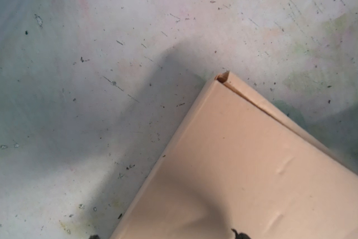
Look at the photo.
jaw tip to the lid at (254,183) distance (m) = 0.052
